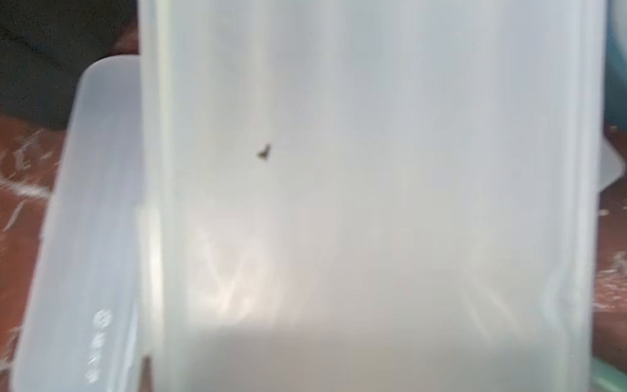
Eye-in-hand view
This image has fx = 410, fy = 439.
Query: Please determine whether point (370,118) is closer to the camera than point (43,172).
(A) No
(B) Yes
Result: (B)
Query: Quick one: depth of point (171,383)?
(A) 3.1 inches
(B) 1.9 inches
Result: (A)
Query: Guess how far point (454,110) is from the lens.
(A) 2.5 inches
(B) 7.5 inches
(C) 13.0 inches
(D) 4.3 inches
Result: (A)
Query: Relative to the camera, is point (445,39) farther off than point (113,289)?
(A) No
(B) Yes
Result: (A)
